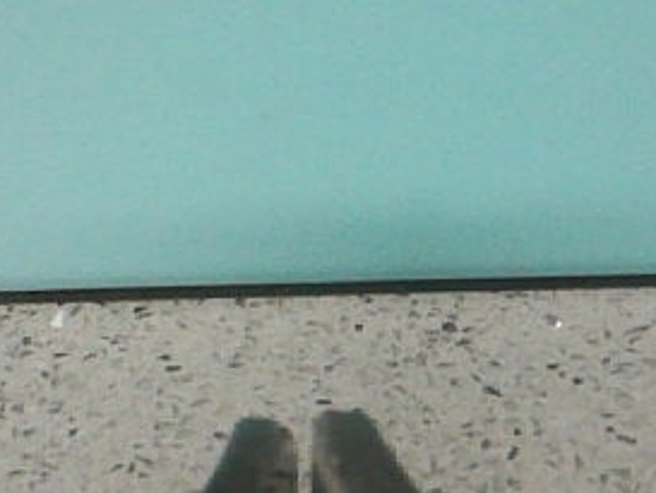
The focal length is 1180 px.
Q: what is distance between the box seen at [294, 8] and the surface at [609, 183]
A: 63mm
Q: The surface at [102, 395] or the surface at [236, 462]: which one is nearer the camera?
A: The surface at [236, 462]
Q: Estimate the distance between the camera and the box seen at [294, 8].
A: 178mm
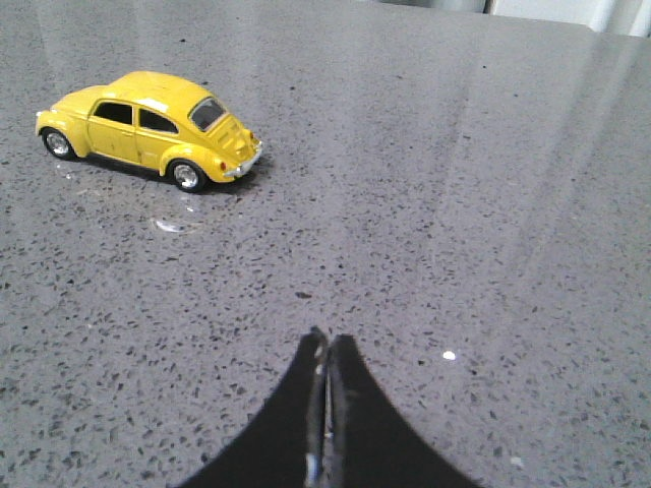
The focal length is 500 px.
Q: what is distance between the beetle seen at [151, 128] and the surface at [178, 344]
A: 112mm
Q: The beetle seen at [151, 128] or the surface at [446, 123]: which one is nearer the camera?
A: The beetle seen at [151, 128]
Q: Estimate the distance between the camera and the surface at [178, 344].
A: 168mm
